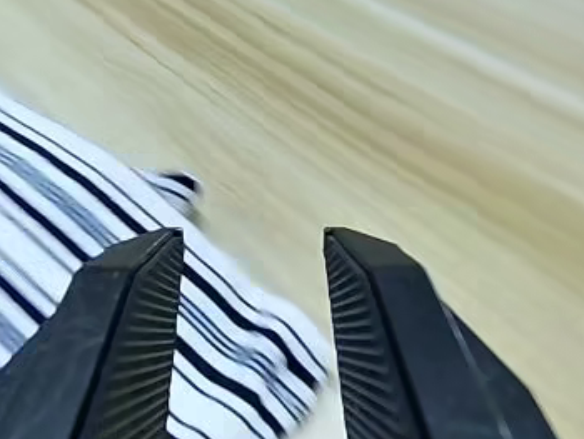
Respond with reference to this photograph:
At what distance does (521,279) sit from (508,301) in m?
0.013

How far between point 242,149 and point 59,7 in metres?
0.157

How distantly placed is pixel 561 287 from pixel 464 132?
0.290 ft

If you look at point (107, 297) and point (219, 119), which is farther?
point (219, 119)

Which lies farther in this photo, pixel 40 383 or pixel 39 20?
pixel 39 20

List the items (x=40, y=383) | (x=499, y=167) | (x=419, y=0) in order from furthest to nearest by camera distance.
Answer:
(x=419, y=0) > (x=499, y=167) > (x=40, y=383)

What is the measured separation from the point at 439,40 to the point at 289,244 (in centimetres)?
18.6

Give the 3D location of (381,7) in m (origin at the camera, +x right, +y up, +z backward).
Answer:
(0.057, 0.135, -0.323)

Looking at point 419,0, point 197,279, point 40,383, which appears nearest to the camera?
point 40,383

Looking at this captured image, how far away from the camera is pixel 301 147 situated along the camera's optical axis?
0.738 feet

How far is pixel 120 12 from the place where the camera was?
0.286 meters

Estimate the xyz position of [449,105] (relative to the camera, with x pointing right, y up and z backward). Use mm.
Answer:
(79, 57, -257)

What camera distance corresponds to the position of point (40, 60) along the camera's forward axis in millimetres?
241

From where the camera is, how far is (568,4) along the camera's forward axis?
0.355 meters

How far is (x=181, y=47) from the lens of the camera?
26.9 centimetres

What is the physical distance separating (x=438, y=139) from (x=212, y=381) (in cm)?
15.5

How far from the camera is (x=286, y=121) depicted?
0.778ft

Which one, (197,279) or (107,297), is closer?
(107,297)

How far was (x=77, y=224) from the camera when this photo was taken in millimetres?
174

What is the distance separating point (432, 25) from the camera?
313mm

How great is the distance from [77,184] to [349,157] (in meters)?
0.114

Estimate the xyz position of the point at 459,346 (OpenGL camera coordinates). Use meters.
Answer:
(0.020, -0.015, -0.064)

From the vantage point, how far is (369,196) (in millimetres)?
209
